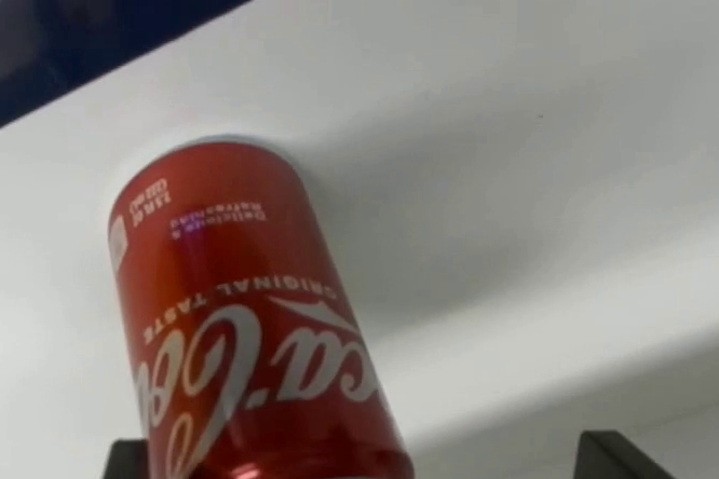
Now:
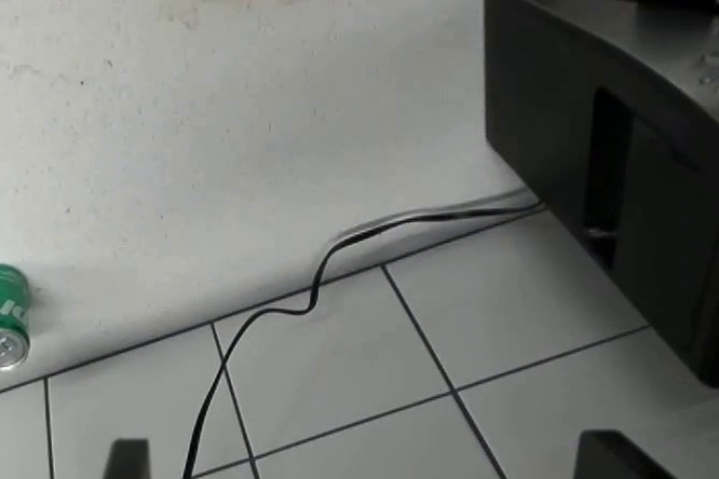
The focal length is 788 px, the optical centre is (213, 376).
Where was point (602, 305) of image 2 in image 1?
out of view
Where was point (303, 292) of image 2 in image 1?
out of view
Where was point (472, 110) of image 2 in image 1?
out of view
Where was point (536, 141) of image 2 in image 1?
out of view
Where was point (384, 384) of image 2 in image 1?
out of view
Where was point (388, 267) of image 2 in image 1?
out of view
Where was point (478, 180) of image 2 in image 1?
out of view
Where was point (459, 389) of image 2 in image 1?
out of view
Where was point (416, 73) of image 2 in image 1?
out of view
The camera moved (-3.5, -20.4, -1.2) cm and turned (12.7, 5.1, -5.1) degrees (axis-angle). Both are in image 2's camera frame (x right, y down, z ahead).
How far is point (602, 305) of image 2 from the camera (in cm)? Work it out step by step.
Match in image 1: out of view, so can't triangulate
Estimated depth ≈ 77.6 cm
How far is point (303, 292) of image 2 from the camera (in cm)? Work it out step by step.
Match in image 1: out of view, so can't triangulate
Estimated depth ≈ 89.6 cm
